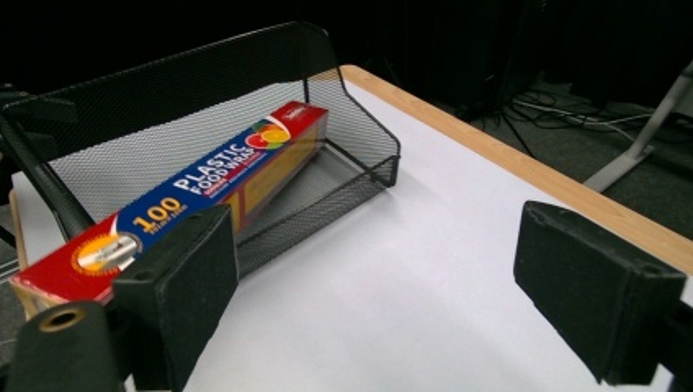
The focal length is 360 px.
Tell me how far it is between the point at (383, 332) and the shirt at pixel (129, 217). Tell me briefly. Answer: The camera can't see the shirt from here.
